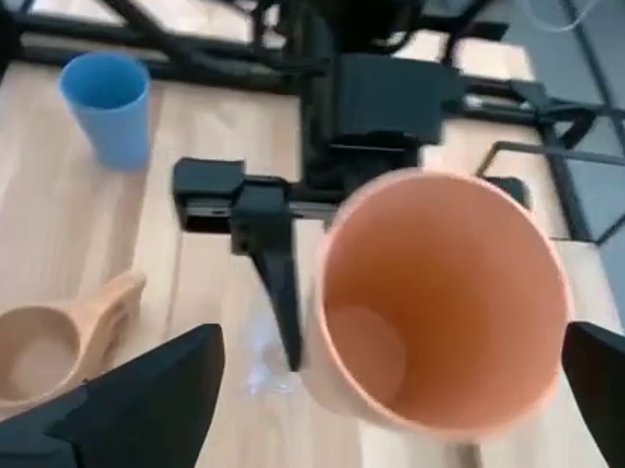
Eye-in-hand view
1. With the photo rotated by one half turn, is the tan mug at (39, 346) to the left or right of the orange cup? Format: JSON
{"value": "right"}
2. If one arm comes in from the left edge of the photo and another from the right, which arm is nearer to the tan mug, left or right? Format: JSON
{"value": "left"}
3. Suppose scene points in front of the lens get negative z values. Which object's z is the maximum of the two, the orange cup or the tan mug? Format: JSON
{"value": "the orange cup"}
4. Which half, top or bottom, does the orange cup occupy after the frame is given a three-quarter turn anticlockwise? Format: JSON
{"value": "bottom"}
